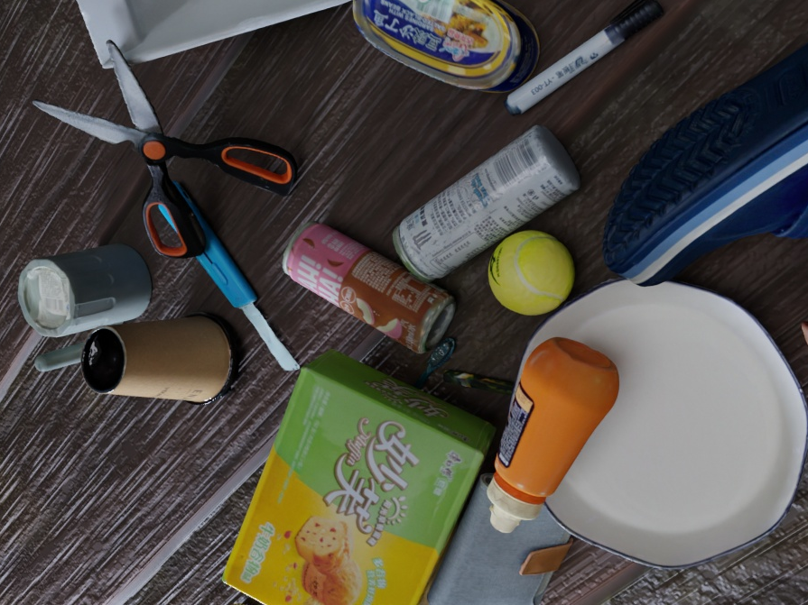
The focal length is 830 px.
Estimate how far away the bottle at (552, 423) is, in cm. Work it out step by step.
Edge pixels: (605, 354), (490, 522)
Physical span parallel to the image plane ≈ 14.6 cm
Apparent span = √((605 - 490)² + (522 - 354)²) = 204 px
Depth = focal length · physical span / apparent span = 830 · 14.6 / 204 = 59.4 cm
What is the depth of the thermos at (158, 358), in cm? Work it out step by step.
Edge pixels: (80, 361), (236, 360)
Physical span parallel to the image plane ≈ 14.8 cm
Apparent span = √((236 - 80)² + (361 - 360)²) = 156 px
Depth = focal length · physical span / apparent span = 830 · 14.8 / 156 = 78.7 cm
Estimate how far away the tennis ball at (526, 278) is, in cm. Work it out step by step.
Edge pixels: (487, 272), (575, 272)
Physical span parallel to the image plane ≈ 6.7 cm
Apparent span = 575 - 487 = 88 px
Depth = focal length · physical span / apparent span = 830 · 6.7 / 88 = 63.2 cm
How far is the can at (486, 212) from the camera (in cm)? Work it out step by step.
Edge pixels: (401, 261), (566, 151)
Physical span parallel to the image plane ≈ 15.6 cm
Apparent span = √((566 - 401)² + (261 - 151)²) = 198 px
Depth = focal length · physical span / apparent span = 830 · 15.6 / 198 = 65.4 cm
